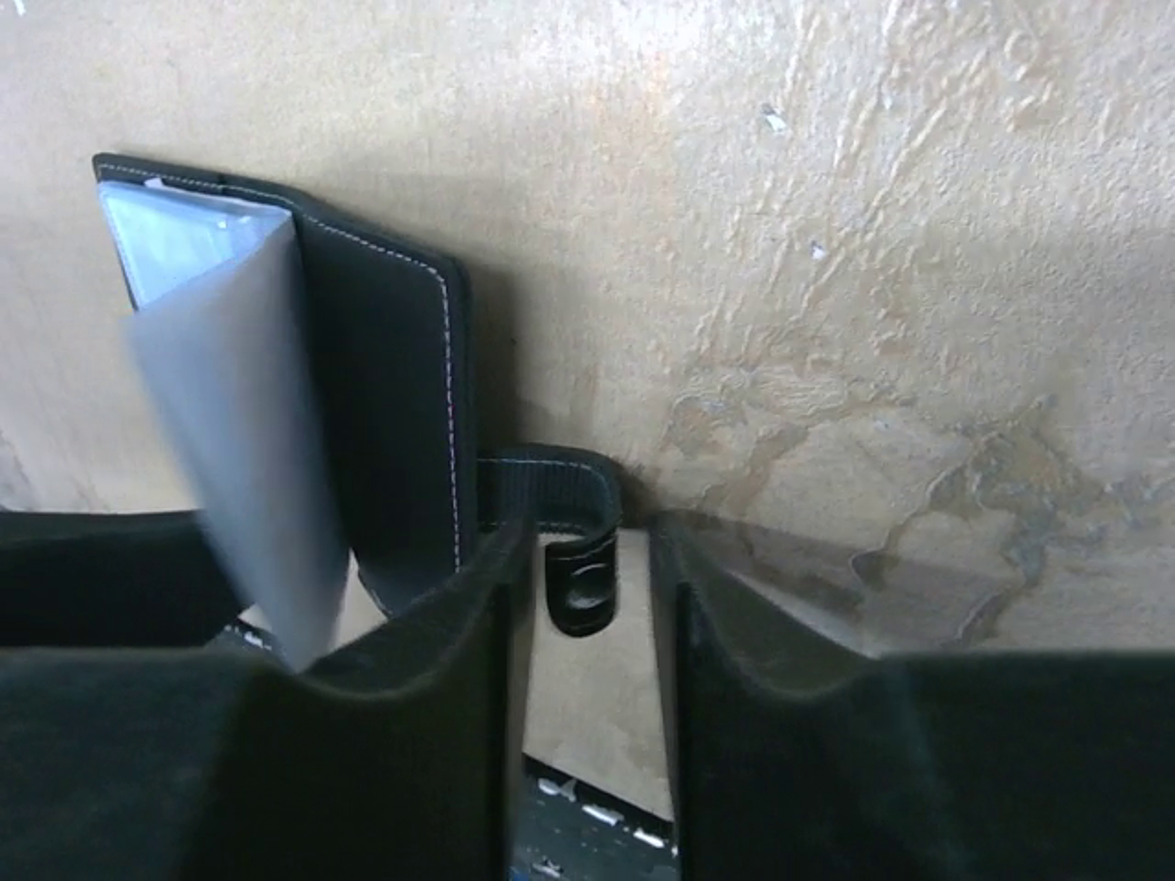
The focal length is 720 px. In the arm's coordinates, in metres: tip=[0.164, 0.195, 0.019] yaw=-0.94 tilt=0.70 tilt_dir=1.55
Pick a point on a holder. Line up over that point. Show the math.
Holder: pixel (377, 404)
Going straight down, the gripper lands at: (594, 526)
Error right in the image ≈ -0.048 m
Error up in the image ≈ 0.020 m
Image right, in the arm's axes = (cos(yaw), sin(yaw)) = (cos(-0.94), sin(-0.94)) = (0.590, -0.808)
Image up, in the arm's axes = (-sin(yaw), cos(yaw)) = (0.808, 0.590)
Move = error right * image right + error up * image up = -0.048 * (0.590, -0.808) + 0.020 * (0.808, 0.590) = (-0.012, 0.051) m
Goal = tip + move = (0.164, 0.195) + (-0.012, 0.051) = (0.152, 0.246) m
Distance to move = sqrt((-0.012)^2 + 0.051^2) = 0.052 m
Lined up already (within 0.02 m)? 0.052 >= 0.02, so no
